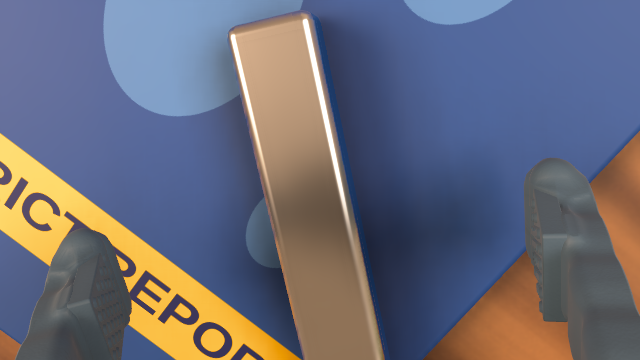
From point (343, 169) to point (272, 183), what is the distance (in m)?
0.023

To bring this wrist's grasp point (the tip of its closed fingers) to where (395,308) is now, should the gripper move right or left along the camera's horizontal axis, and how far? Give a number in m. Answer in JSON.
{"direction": "right", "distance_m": 0.028}

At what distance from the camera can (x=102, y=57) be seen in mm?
199

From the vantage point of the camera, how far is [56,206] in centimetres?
21.4

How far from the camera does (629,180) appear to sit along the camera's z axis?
0.658ft

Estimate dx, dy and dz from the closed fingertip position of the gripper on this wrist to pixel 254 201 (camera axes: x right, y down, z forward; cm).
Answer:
(-2.4, -1.0, 2.9)

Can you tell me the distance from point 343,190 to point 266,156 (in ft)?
0.087

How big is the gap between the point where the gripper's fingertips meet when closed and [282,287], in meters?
0.044

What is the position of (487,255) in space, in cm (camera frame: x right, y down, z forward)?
(6.0, 2.7, 20.0)

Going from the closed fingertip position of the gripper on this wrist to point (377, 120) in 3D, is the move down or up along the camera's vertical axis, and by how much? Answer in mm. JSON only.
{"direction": "up", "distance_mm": 39}

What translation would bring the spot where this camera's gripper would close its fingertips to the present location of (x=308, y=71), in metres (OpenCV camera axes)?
(-0.003, -0.051, -0.007)

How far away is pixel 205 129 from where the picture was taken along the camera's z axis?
20.1 centimetres

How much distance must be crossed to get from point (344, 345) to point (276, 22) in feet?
0.349

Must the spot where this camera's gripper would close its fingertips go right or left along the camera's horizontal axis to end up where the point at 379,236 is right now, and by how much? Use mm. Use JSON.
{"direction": "right", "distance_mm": 22}

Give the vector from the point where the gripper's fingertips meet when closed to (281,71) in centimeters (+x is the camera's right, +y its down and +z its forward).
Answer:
(-1.1, -5.1, -0.6)

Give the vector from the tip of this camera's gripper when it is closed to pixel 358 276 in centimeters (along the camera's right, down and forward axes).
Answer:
(1.3, 1.3, 0.6)

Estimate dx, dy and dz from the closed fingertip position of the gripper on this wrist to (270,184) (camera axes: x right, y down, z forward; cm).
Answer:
(-1.5, -1.7, 0.2)

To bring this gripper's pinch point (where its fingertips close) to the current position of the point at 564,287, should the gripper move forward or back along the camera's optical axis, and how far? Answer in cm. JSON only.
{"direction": "back", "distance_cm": 4.1}

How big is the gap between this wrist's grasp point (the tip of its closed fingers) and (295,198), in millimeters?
15

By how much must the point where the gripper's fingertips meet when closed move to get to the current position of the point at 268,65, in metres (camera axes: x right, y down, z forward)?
(-0.015, -0.053, -0.006)
